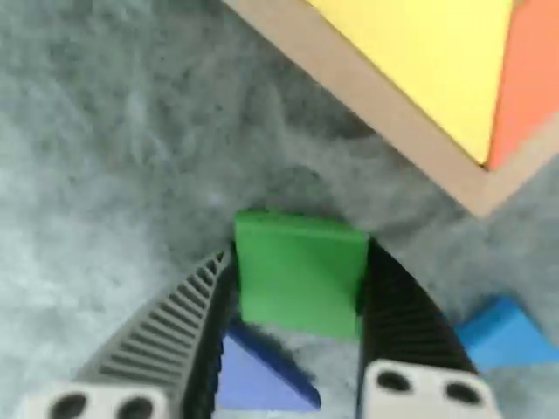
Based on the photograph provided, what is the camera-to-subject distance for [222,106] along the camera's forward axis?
0.098 metres

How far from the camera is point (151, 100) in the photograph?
97mm

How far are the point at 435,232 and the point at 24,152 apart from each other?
11.8 centimetres

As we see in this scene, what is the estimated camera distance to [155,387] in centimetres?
7.3

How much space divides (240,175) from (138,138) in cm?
2.8

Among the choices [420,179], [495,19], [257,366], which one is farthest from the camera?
[257,366]

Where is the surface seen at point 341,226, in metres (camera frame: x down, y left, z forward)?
(0.006, -0.021, 0.117)

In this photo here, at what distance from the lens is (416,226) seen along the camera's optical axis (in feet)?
0.398

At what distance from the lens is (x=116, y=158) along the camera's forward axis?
0.342ft

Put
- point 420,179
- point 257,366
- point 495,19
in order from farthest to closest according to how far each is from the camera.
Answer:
point 257,366
point 420,179
point 495,19

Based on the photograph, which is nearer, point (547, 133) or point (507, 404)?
point (547, 133)

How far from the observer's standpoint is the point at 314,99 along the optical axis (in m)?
0.099

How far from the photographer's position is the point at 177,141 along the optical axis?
103mm

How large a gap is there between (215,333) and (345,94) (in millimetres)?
67

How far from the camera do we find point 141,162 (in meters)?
0.106

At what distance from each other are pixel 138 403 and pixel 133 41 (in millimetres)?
75

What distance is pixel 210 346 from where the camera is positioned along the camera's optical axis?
0.097 metres

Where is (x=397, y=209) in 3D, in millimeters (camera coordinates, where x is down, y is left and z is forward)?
(1, -38, 117)

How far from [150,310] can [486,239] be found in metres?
0.102

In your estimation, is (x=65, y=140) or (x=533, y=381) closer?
(x=65, y=140)

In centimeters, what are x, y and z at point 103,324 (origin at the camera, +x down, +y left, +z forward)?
(4.1, 5.7, 13.7)

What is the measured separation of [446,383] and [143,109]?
8.8 cm
